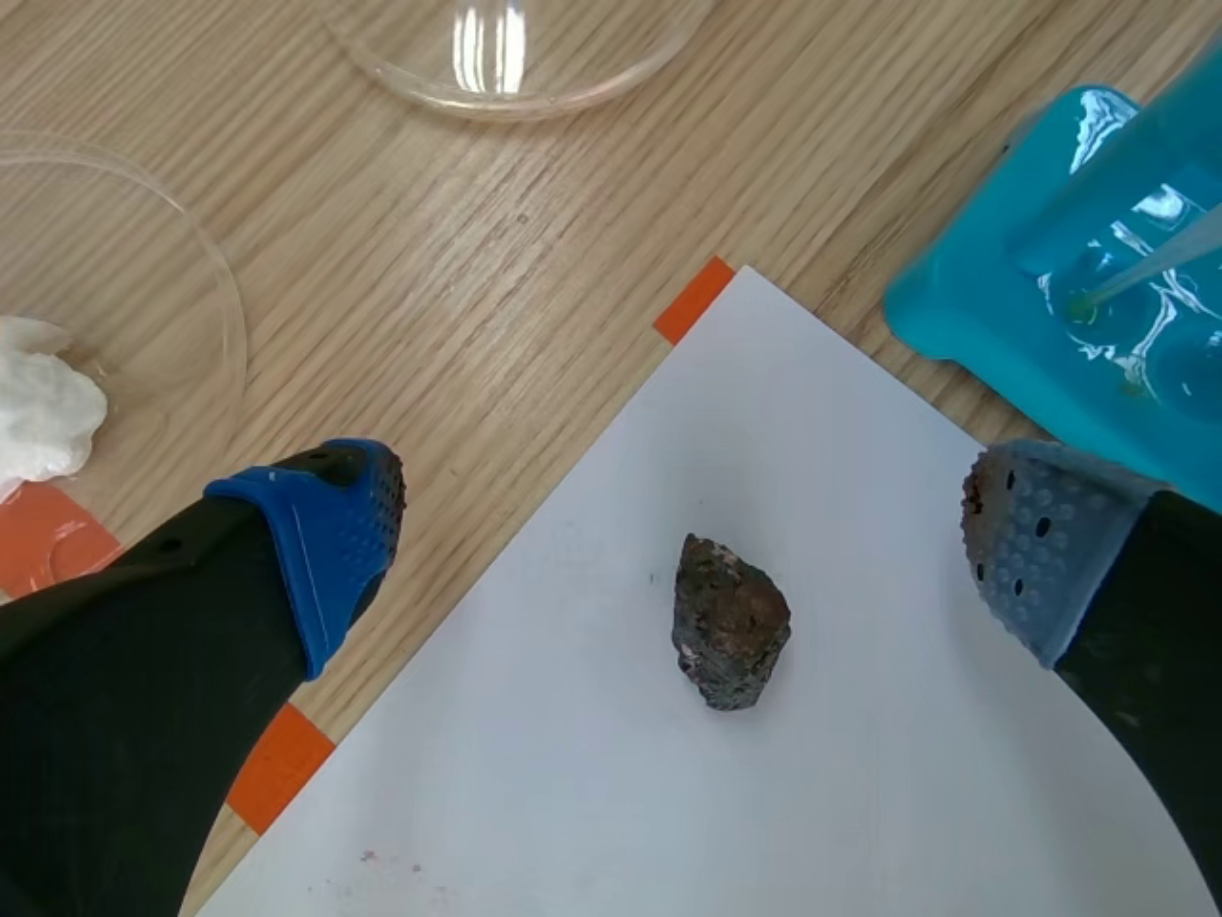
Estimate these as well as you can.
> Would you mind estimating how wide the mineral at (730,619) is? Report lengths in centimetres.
1.9 cm
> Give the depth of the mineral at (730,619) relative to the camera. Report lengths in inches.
4.6 in
